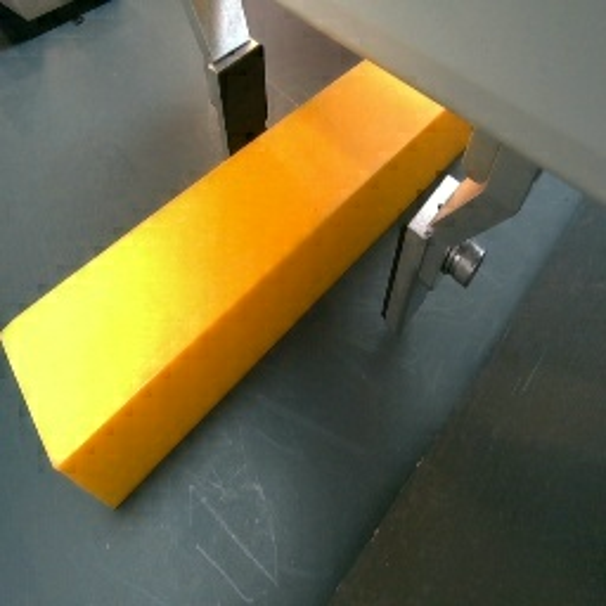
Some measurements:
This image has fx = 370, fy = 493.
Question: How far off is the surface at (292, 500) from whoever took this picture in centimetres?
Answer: 11.8 cm

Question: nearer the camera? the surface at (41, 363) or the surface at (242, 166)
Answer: the surface at (41, 363)

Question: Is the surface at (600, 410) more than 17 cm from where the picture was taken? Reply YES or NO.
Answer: NO

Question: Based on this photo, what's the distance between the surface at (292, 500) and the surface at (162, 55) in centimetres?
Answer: 19.9 cm

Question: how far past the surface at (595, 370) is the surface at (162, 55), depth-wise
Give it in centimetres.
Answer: 11.2 cm

